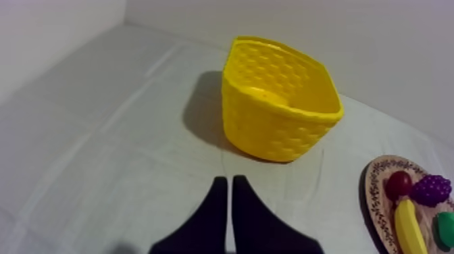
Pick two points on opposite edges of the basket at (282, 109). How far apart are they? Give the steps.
Real size ~ 16.9 cm
Opposite edges: (222, 84), (335, 123)
Size in the image = sqrt((335 - 222)**2 + (123 - 84)**2) = 120 px
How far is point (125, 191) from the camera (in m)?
0.303
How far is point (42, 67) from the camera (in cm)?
41.4
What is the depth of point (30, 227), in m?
0.221
